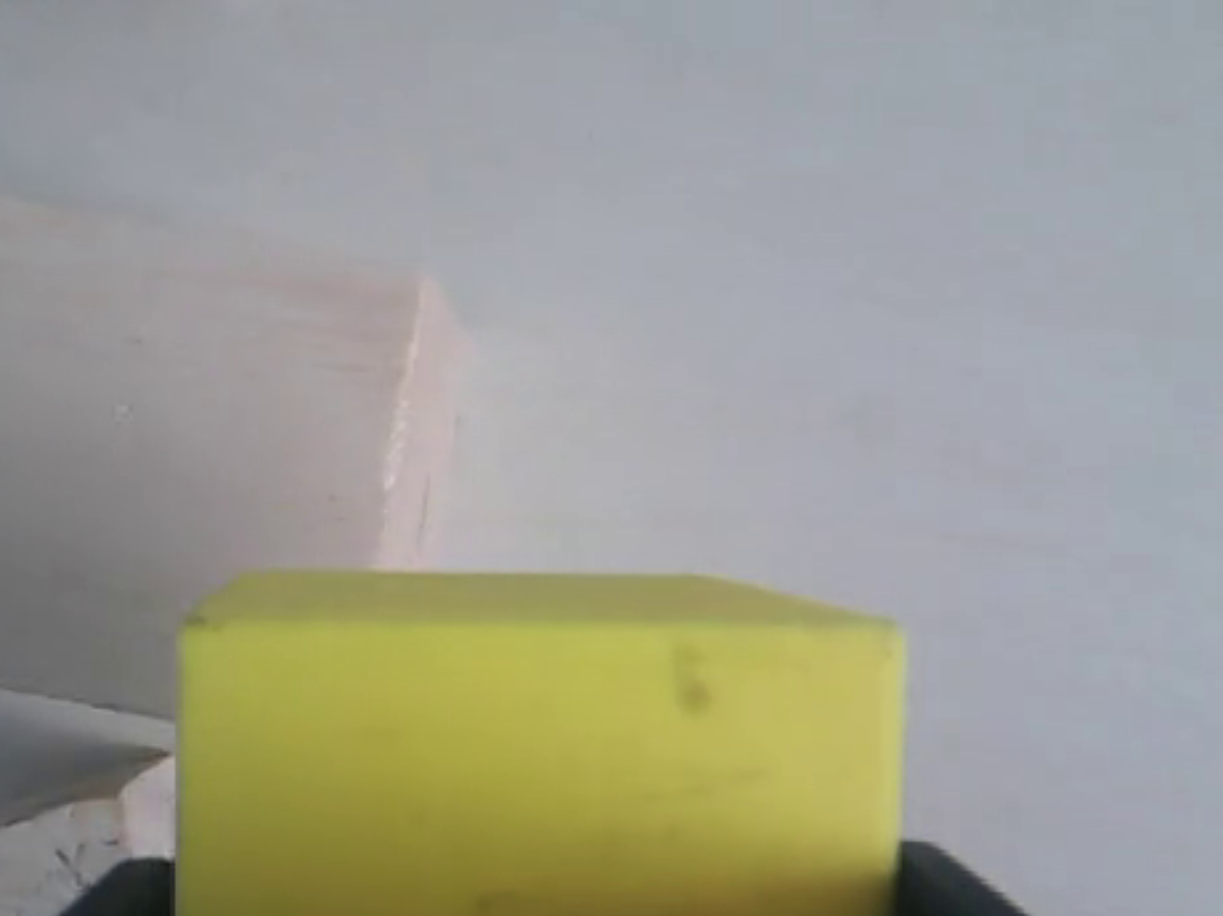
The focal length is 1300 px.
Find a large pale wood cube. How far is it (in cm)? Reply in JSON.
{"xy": [157, 410], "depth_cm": 20.8}
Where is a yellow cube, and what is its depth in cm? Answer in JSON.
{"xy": [542, 848], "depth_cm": 9.7}
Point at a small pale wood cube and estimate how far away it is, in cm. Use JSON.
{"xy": [22, 869], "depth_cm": 25.9}
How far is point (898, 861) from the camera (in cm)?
10.3
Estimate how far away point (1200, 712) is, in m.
0.281
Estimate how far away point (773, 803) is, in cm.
9.9
